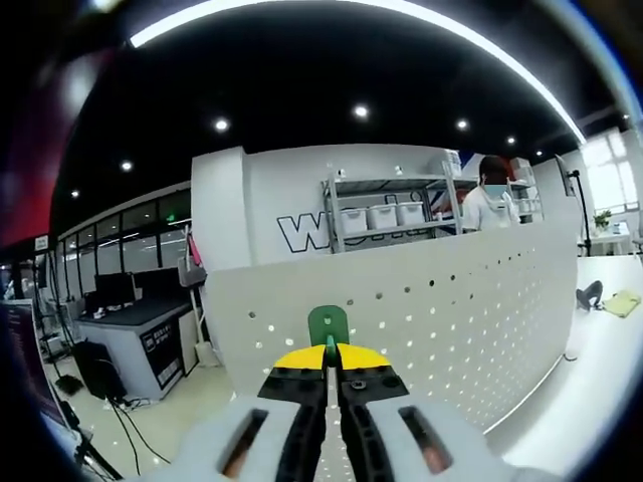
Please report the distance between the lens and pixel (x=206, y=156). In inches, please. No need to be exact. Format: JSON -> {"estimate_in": 87}
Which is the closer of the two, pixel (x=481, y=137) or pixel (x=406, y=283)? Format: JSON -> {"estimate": "pixel (x=406, y=283)"}
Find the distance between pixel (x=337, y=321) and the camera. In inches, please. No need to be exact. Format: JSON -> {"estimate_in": 5}
